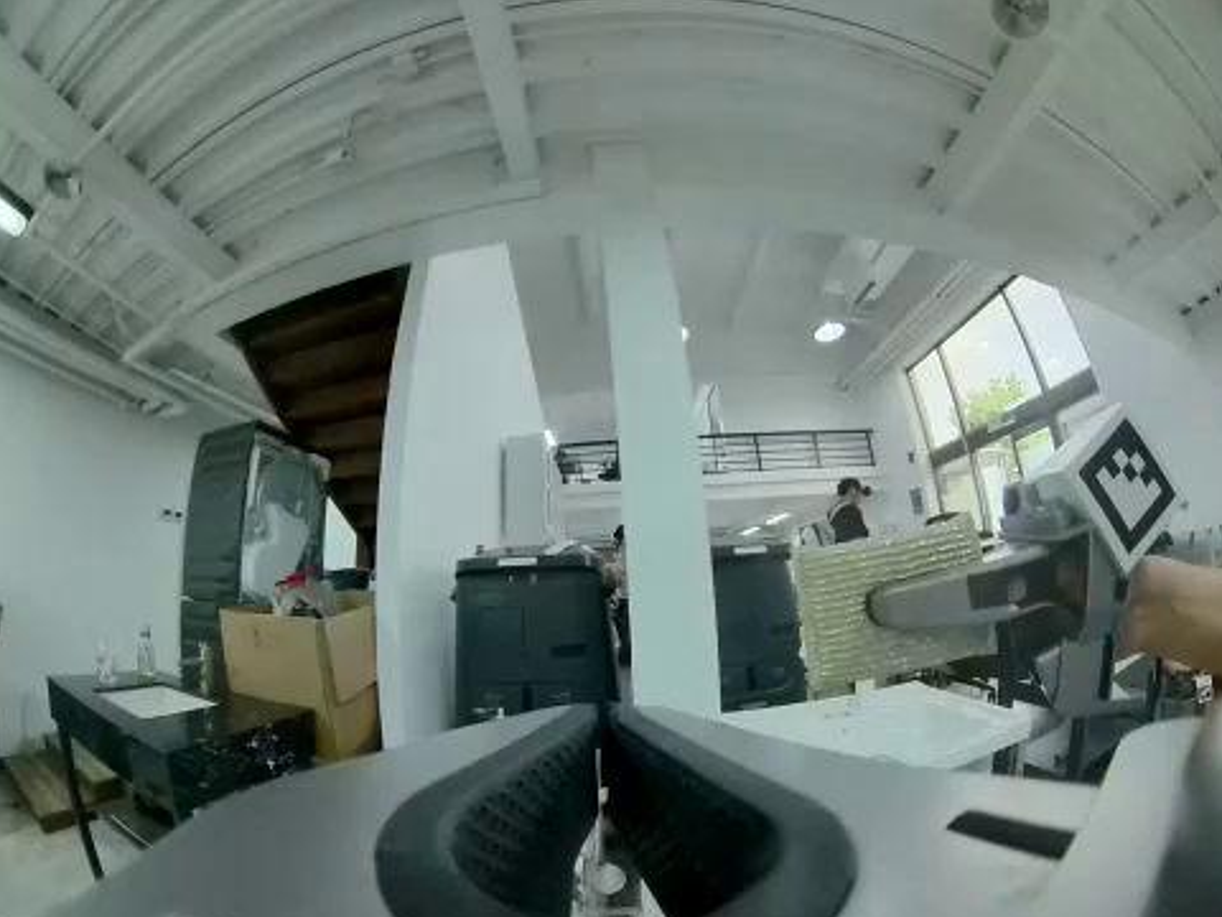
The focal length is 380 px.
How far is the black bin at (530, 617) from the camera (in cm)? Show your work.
True size ≈ 54.8 cm
Opposite edges: (457, 642), (610, 634)
Apparent size = sqrt((610 - 457)^2 + (642 - 634)^2) = 153 px
Depth = focal length * true size / apparent size = 380 * 54.8 / 153 = 136.1 cm
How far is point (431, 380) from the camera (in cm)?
158.9
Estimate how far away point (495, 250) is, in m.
2.58
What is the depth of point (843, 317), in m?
5.21
